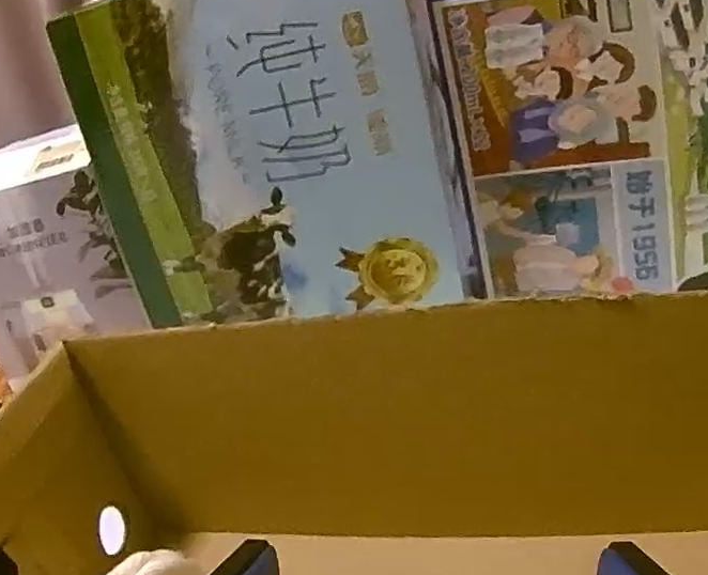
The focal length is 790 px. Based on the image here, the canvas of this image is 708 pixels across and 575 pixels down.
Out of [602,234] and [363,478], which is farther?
[602,234]

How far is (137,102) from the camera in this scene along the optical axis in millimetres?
443

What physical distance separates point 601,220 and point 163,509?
313 millimetres

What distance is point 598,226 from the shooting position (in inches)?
19.17

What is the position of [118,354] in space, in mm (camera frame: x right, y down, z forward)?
(-111, 30, 365)

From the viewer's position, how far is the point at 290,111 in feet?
1.439

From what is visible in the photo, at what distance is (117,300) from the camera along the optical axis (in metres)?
0.510

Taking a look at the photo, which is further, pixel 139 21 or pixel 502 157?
pixel 502 157

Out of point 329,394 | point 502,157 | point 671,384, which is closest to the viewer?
point 671,384

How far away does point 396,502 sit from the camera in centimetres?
36.9

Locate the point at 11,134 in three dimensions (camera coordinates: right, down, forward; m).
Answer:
(-0.682, -0.313, 1.472)

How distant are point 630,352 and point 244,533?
0.227 meters

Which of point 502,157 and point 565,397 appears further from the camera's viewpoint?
point 502,157

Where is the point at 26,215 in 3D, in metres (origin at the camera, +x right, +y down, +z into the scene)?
(-0.211, -0.049, 0.485)

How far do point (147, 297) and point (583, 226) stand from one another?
281 millimetres

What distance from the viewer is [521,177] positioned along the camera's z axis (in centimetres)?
48.2

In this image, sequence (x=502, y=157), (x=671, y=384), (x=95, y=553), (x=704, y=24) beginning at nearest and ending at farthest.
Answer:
(x=671, y=384), (x=95, y=553), (x=704, y=24), (x=502, y=157)

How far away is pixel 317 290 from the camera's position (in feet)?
1.620

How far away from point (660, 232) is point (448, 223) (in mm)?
137

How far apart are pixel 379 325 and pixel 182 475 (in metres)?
0.149

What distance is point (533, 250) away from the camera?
50.4cm

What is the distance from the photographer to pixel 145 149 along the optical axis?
1.498 ft

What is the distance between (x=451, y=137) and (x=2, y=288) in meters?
0.314
